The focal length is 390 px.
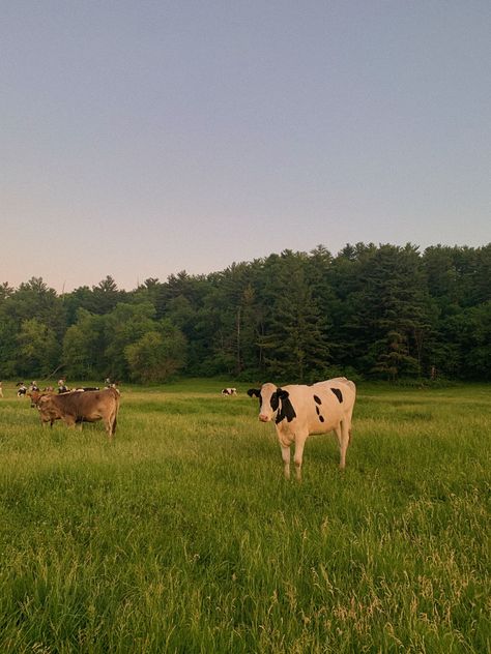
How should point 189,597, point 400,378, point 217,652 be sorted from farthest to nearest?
point 400,378 → point 189,597 → point 217,652

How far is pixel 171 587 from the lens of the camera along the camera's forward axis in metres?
3.17

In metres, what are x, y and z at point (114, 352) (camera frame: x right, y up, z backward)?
(-24.63, -4.77, -72.50)

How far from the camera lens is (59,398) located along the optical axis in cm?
1372

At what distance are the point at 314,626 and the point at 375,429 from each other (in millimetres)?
9187

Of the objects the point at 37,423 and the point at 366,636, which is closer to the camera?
the point at 366,636

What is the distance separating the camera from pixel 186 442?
10.6m

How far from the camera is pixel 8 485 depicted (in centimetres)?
595

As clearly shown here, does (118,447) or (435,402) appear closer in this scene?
(118,447)

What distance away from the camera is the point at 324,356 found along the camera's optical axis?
189 ft

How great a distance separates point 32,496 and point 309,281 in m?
63.1

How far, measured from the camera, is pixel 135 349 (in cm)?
6462

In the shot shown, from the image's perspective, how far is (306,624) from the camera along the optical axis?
2732 millimetres

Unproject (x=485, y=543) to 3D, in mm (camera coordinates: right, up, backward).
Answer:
(2466, -2232, -3967)

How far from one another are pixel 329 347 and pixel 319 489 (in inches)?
2149

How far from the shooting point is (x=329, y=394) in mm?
8594

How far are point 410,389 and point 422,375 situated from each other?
8870 millimetres

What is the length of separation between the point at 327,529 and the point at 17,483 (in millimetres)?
4787

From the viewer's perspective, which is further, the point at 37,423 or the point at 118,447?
the point at 37,423

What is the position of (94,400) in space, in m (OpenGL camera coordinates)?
(-5.04, -2.48, -12.90)

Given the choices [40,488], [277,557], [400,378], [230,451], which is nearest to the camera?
[277,557]

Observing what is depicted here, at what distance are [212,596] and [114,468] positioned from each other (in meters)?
4.17

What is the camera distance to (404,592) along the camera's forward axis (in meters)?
3.06
